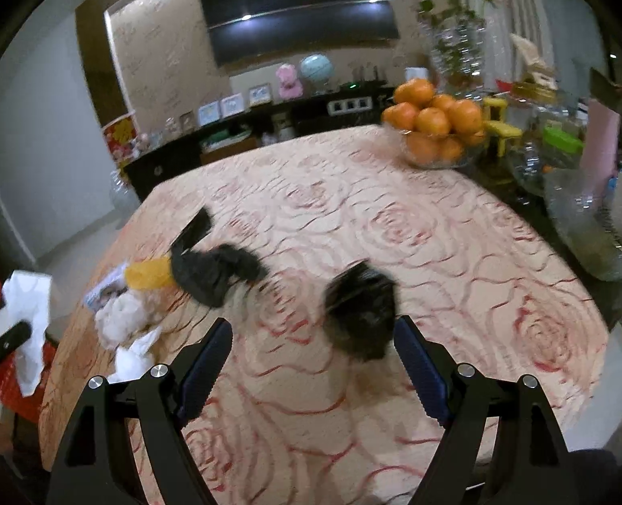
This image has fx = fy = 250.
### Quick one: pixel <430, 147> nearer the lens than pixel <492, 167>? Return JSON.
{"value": true}

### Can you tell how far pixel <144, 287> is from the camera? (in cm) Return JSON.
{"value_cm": 18.2}

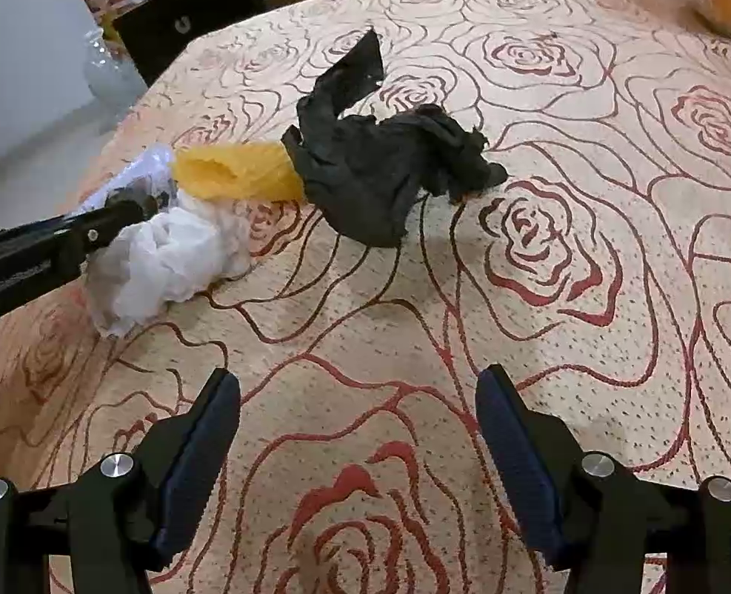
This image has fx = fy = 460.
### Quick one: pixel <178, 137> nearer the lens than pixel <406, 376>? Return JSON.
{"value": false}

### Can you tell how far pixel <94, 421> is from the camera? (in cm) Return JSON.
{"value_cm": 17.6}

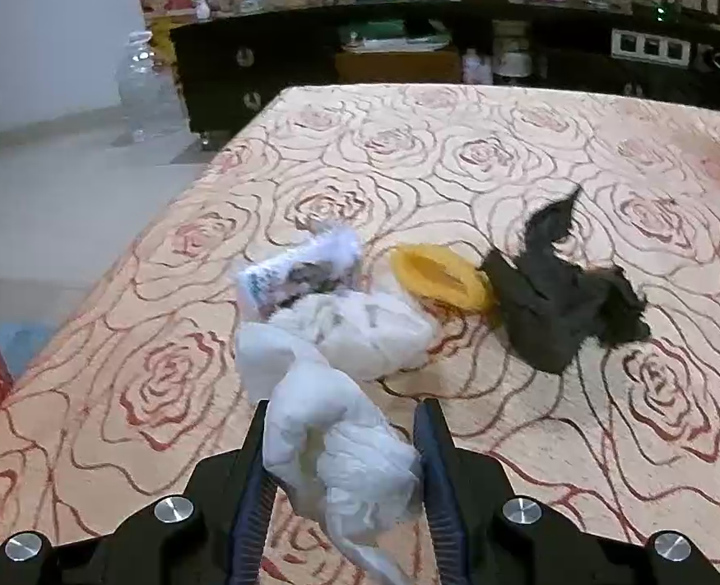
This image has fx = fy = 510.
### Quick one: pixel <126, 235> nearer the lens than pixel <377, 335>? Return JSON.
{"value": false}

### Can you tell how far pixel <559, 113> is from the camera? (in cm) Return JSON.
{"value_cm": 54.2}

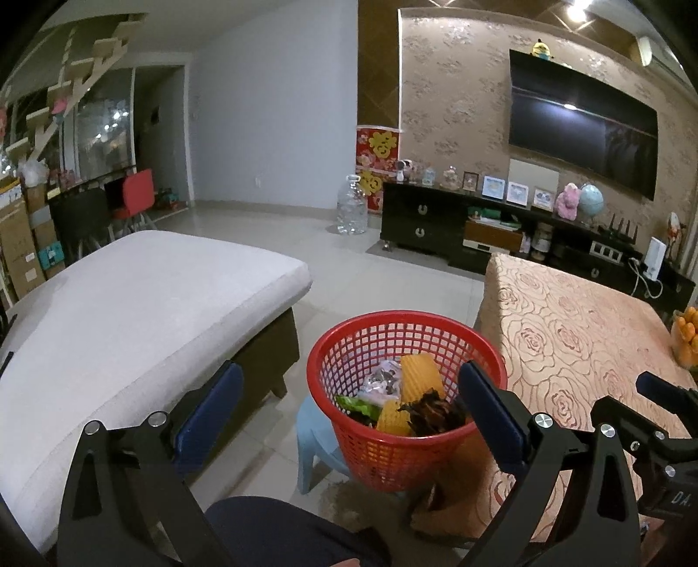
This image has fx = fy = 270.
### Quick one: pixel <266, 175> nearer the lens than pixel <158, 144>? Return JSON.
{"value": true}

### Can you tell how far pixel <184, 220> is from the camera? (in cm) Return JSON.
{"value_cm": 250.8}

